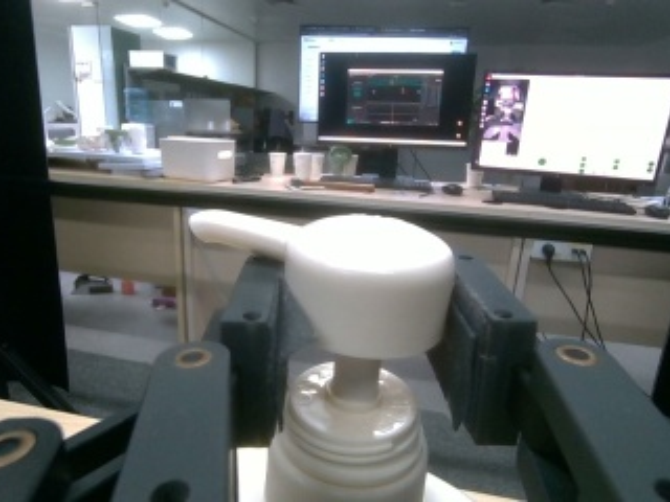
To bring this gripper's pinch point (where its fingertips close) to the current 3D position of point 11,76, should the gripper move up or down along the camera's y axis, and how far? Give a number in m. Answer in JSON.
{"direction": "up", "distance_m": 0.445}

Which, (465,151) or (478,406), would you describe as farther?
(465,151)

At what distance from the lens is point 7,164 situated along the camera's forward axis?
1.174 m

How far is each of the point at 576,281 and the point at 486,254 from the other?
28.3 cm

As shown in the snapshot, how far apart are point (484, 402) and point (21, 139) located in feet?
4.598

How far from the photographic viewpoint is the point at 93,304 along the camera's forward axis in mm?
2254

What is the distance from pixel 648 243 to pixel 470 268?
109.6cm

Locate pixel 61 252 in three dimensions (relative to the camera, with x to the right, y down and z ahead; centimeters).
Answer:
(-110.1, 0.4, 178.7)

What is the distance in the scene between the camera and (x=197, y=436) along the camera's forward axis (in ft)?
0.176

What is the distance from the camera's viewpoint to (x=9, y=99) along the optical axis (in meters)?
1.120

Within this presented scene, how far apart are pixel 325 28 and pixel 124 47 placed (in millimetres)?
2222

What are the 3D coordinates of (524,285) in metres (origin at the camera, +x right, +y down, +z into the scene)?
(0.628, 0.115, 1.533)

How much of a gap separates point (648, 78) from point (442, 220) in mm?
1054

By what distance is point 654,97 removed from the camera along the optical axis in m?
1.537

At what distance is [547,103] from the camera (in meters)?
1.616

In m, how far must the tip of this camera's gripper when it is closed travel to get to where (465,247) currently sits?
1.496

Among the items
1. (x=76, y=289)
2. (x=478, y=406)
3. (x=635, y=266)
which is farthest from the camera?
(x=76, y=289)

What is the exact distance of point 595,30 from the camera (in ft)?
11.906

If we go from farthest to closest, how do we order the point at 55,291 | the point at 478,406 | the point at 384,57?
the point at 384,57 > the point at 55,291 > the point at 478,406

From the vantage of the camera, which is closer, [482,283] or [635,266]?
[482,283]

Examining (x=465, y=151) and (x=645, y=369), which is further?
(x=465, y=151)

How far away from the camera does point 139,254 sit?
68.24 inches

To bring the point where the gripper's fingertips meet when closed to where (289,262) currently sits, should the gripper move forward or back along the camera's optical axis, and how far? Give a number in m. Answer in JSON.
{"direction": "back", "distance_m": 0.022}

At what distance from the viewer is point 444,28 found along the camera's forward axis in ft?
11.940

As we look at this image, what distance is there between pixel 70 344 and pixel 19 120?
3.565 feet

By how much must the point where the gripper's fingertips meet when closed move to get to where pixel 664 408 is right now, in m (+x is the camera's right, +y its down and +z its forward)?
(0.837, 0.398, 1.074)

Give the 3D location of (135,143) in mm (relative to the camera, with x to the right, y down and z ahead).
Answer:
(-839, -453, 1876)
